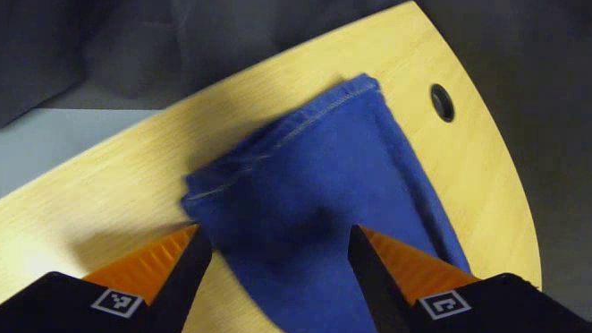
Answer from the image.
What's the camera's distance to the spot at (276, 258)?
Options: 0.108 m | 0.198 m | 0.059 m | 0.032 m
0.198 m
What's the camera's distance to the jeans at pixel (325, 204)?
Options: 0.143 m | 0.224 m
0.224 m
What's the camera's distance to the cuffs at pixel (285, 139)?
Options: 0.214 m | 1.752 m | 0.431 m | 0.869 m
0.214 m
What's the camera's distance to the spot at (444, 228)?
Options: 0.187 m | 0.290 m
0.290 m
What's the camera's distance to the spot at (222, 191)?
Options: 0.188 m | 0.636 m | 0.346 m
0.188 m
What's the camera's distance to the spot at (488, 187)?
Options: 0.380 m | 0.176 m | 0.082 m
0.380 m
